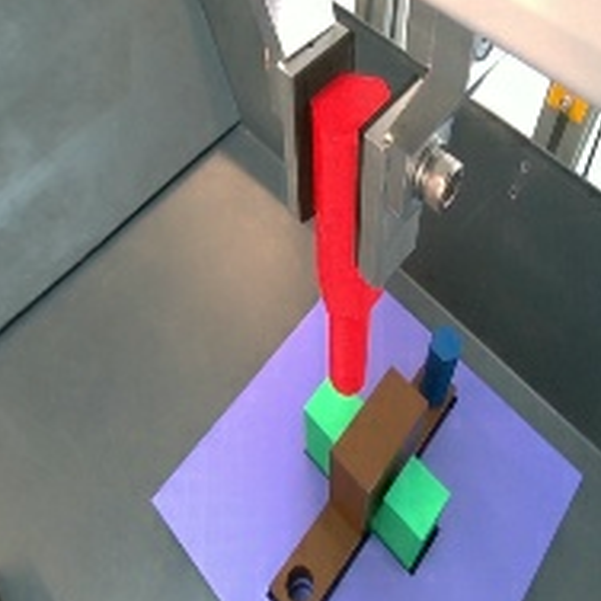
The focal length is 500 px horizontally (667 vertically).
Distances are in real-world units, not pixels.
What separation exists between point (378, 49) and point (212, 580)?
33.0 centimetres

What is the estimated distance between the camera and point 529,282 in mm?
400

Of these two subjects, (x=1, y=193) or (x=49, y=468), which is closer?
(x=49, y=468)

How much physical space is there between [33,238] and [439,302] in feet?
1.339

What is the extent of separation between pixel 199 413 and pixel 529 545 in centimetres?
28.2

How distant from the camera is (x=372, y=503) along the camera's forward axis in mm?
304

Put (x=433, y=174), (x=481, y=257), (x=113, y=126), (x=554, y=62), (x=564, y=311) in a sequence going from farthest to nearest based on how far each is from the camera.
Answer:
(x=113, y=126), (x=481, y=257), (x=564, y=311), (x=433, y=174), (x=554, y=62)

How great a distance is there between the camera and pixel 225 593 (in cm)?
33.6

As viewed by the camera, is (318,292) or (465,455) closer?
(465,455)

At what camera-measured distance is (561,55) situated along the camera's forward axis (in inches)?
2.50

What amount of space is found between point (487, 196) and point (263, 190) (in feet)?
0.862

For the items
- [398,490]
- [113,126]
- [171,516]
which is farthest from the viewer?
[113,126]

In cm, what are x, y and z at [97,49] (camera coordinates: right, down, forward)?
(-21.1, -19.7, 53.6)

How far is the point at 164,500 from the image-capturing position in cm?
36.6

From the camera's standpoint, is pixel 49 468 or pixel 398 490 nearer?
pixel 398 490

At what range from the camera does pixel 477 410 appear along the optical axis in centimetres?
38.9

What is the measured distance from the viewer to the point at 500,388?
1.492 feet

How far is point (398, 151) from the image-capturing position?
110 mm

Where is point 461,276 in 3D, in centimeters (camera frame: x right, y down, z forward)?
(14.9, -1.6, 45.5)

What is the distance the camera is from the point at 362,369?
192mm

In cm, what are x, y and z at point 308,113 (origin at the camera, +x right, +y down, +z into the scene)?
(0.2, -3.7, 13.5)

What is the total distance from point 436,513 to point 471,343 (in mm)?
206

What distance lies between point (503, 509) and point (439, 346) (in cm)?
10.6
